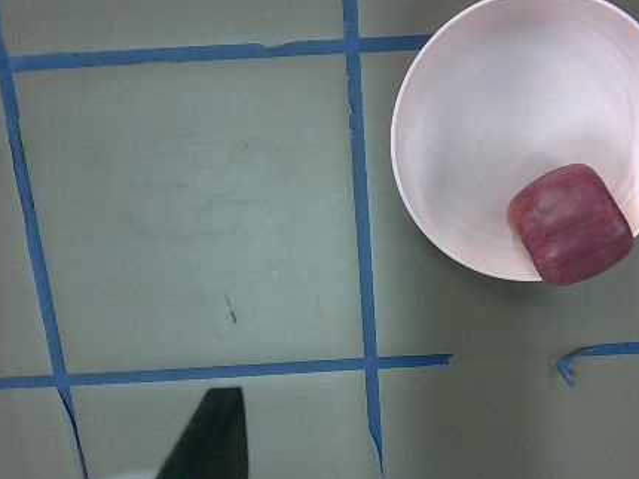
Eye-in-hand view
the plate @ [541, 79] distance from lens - 18.8 inches.
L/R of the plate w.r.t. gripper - Right.
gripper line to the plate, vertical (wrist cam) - Up: 3.0 inches.
